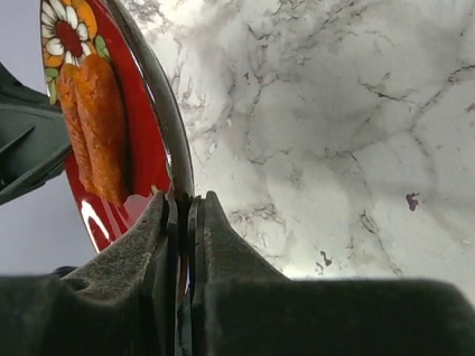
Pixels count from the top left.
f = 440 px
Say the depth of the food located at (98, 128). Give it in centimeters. about 18.4 centimeters
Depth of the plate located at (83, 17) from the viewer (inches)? about 7.7 inches
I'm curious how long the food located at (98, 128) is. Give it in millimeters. about 64 millimeters
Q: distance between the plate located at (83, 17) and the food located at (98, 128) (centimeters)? about 5.2 centimeters
